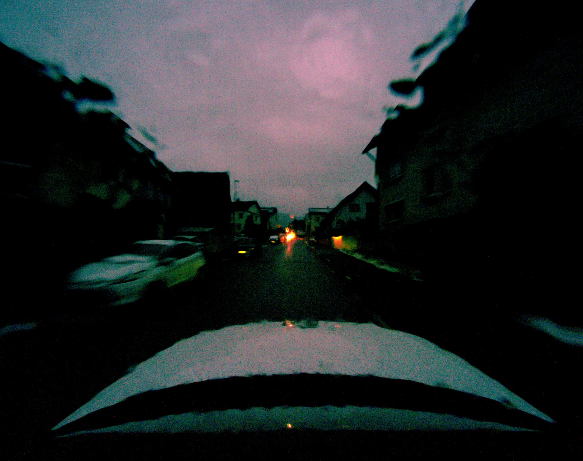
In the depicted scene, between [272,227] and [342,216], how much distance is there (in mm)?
43056

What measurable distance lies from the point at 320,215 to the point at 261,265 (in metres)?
58.3

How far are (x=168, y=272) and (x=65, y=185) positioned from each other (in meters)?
11.4

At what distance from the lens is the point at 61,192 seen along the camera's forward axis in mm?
12161

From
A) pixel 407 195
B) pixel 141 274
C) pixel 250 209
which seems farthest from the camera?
pixel 250 209

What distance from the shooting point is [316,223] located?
225 ft

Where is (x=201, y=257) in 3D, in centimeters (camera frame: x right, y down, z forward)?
(-300, 90, 779)

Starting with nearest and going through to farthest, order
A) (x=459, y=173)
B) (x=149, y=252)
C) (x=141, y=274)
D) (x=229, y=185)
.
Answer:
(x=141, y=274)
(x=149, y=252)
(x=459, y=173)
(x=229, y=185)

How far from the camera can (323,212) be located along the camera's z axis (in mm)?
68597

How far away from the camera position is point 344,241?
67.0 ft

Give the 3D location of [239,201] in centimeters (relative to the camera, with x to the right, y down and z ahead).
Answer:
(-1201, -655, 5367)

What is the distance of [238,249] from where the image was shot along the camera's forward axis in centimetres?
1593

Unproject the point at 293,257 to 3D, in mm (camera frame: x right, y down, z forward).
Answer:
(115, 1808, 15847)

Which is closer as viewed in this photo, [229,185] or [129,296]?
[129,296]

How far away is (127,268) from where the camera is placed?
495 cm

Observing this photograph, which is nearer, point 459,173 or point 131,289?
point 131,289

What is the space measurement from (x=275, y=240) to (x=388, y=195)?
27.0m

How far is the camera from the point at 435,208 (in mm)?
9516

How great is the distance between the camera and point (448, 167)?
8.75 meters

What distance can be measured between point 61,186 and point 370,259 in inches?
641

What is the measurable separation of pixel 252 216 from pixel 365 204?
2059 centimetres

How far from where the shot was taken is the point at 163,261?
5711 mm

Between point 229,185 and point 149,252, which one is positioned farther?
point 229,185
